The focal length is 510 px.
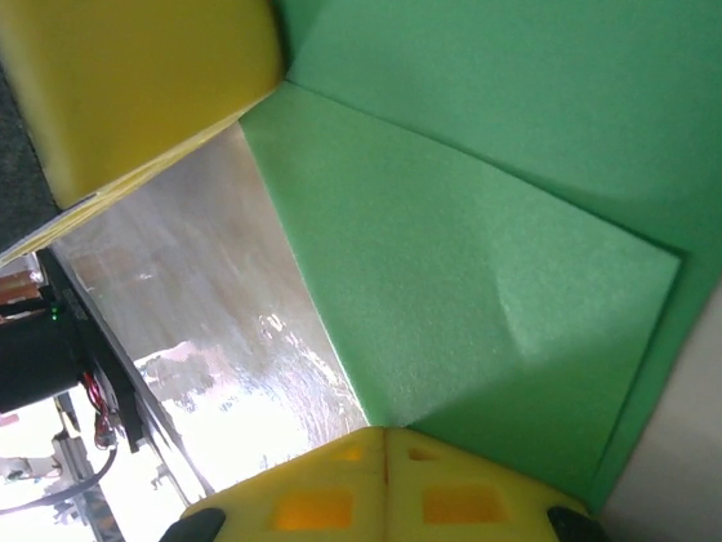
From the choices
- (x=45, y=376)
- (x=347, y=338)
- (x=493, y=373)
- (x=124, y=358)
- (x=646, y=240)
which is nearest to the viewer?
(x=646, y=240)

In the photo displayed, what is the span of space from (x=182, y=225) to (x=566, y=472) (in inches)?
4.96

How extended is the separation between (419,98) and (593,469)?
0.052 metres

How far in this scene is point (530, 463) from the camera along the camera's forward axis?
71 mm

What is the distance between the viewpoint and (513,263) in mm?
62

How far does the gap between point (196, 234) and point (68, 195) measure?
3.12 inches

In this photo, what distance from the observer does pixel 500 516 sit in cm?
6.6

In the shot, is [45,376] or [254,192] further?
[45,376]

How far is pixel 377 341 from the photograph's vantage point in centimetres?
9.1

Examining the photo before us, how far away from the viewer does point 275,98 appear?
92mm

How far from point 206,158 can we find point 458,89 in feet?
0.265

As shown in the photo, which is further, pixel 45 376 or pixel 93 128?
pixel 45 376

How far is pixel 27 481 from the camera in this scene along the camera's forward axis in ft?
3.825

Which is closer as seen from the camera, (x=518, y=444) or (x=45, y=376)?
(x=518, y=444)

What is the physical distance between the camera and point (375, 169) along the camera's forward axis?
3.02 inches

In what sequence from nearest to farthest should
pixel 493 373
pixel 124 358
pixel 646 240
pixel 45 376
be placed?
pixel 646 240 < pixel 493 373 < pixel 124 358 < pixel 45 376

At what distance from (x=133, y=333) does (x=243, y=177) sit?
0.183 m

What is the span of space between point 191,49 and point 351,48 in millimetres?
23

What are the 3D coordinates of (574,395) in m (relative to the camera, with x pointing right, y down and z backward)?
(0.026, 0.015, -0.061)

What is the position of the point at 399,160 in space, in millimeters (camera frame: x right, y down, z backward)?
(5, -16, -72)

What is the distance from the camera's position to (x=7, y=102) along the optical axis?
6.3 cm

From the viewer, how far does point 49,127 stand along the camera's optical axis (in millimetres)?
64

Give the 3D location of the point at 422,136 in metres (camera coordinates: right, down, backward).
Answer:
(0.008, -0.018, -0.067)
